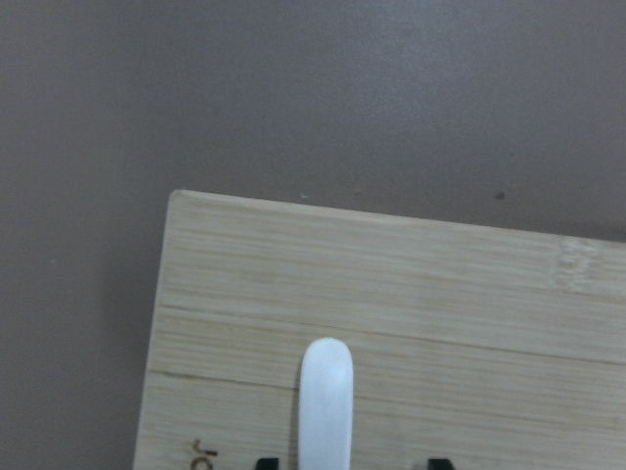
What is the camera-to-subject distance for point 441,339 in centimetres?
15.7

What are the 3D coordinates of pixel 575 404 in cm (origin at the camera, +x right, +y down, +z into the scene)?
(9.1, 6.0, 15.7)

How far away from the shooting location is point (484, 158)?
6.95 inches

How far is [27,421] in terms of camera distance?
17.4cm

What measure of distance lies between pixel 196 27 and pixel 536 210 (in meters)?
0.151

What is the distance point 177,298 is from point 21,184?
81 mm

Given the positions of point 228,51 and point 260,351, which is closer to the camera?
point 260,351

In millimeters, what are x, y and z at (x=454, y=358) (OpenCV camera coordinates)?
(49, 43, 157)

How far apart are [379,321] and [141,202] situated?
10.1cm

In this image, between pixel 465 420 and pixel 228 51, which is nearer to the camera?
pixel 465 420

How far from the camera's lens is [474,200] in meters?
0.176

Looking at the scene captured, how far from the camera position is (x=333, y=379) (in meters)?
0.151

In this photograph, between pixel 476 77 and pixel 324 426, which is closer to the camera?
pixel 324 426

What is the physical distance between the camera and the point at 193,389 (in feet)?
0.514

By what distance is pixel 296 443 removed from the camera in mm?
156

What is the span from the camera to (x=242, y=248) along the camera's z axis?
15.8cm

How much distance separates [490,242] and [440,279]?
2.2cm

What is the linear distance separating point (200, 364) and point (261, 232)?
5.1 cm

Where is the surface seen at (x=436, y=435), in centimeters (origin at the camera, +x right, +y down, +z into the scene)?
(4.2, 7.0, 15.6)

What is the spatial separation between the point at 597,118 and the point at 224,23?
151 millimetres

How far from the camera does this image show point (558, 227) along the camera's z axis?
0.175 metres
